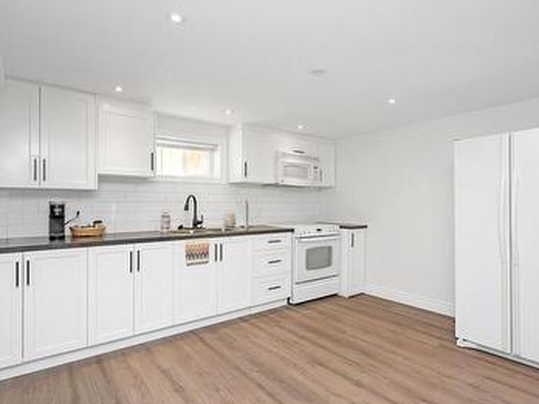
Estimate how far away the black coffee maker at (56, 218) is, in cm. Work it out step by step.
Endpoints: (56, 201), (56, 239)
Actual size ~ 33.2 cm
Apparent size = 239 - 201 = 38 px
Focal length ~ 320 px
Distance from the camera = focal length * actual size / apparent size = 320 * 33.2 / 38 = 279.6 cm
